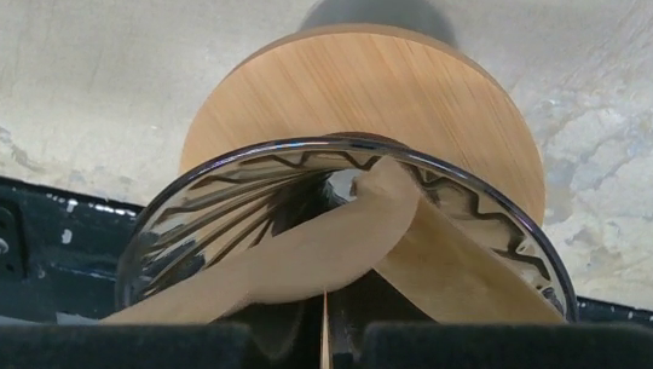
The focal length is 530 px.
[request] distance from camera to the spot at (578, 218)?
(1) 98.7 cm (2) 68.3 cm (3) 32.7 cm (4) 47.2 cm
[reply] (3)
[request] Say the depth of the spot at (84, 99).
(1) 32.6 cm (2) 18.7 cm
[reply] (1)
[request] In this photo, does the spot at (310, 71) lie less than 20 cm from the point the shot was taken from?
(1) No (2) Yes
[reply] (2)
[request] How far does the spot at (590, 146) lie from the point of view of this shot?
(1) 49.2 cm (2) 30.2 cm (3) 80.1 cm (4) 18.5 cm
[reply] (2)
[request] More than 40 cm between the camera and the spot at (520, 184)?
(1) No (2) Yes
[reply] (1)
